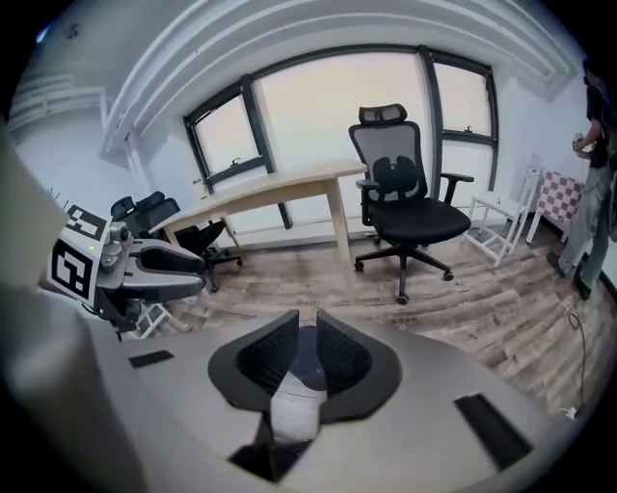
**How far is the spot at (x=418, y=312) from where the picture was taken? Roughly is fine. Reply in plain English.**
The spot at (x=418, y=312) is at a depth of 65 cm.

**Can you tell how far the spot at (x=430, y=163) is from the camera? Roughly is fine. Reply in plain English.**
The spot at (x=430, y=163) lies at roughly 107 cm from the camera.

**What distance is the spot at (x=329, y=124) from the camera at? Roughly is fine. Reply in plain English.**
Seen from the camera, the spot at (x=329, y=124) lies at a depth of 106 cm.

